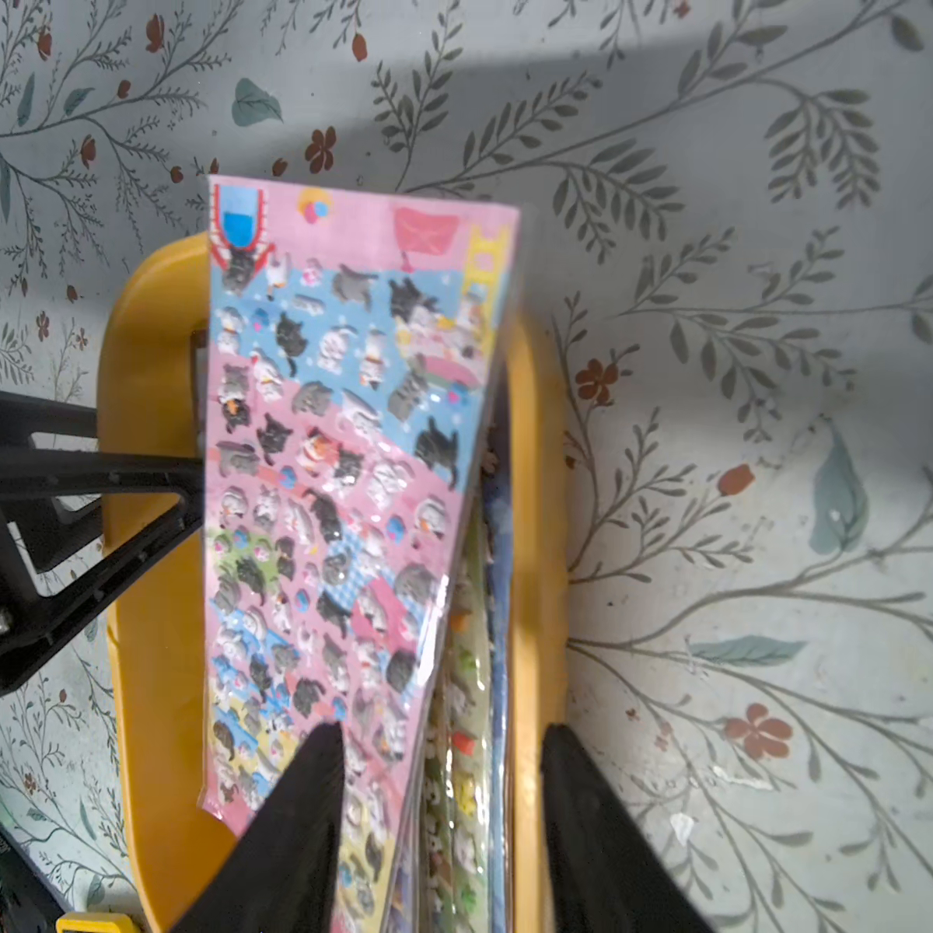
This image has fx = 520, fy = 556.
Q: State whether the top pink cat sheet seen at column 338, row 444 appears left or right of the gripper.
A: left
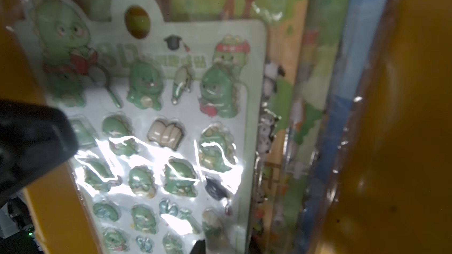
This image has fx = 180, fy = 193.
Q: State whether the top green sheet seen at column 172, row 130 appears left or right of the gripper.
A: left
